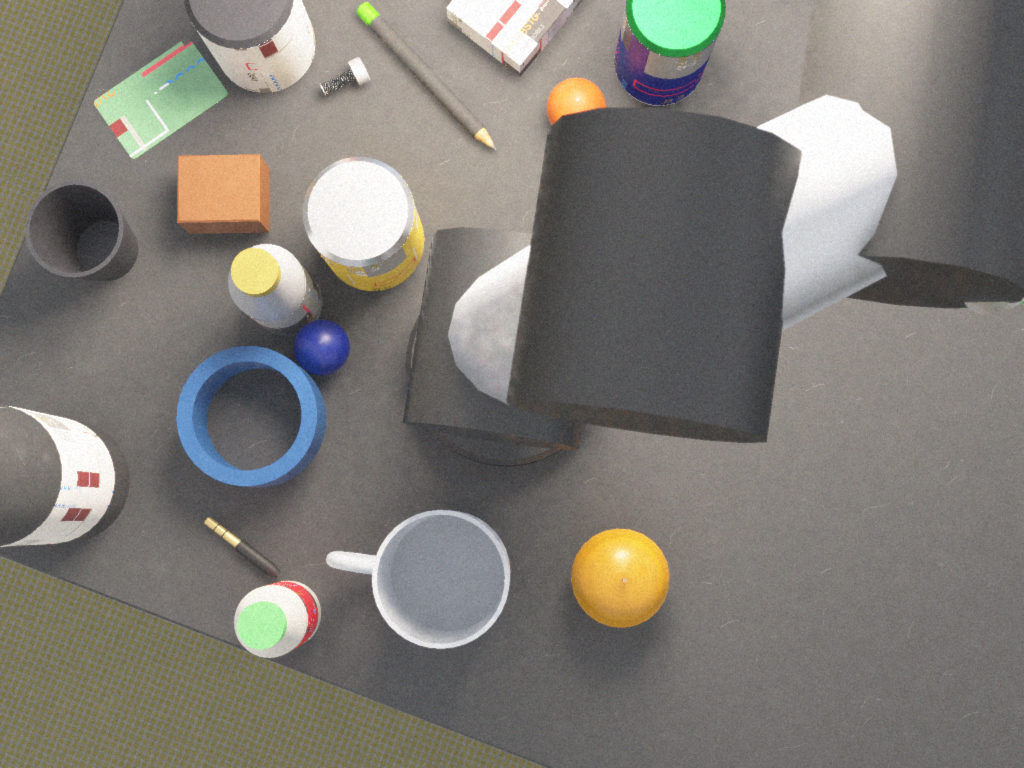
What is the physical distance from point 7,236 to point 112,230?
2.306 ft

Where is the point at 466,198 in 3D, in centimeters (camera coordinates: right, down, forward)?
(-3.4, -13.7, 105.8)

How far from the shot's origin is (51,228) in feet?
3.311

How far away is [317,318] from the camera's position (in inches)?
41.24

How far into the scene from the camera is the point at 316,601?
1021mm

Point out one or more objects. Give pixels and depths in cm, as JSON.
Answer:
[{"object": "can", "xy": [666, 47], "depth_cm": 94.2}, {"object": "marker", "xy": [424, 73], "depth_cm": 105.4}]

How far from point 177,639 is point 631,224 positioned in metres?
1.223

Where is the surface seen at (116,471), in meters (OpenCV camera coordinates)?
(-0.277, 0.061, 1.007)

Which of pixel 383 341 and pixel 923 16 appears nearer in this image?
pixel 923 16

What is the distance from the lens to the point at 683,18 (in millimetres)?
944

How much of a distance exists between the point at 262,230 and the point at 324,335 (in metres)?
0.100

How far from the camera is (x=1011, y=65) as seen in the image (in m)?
0.597

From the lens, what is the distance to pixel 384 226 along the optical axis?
94.4 centimetres

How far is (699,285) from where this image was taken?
54.8cm

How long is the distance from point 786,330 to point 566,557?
0.230 m

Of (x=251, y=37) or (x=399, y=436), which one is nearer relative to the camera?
(x=251, y=37)

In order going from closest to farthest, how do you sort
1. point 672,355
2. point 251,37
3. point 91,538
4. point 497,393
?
point 672,355 < point 497,393 < point 251,37 < point 91,538

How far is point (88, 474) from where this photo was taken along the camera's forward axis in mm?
940
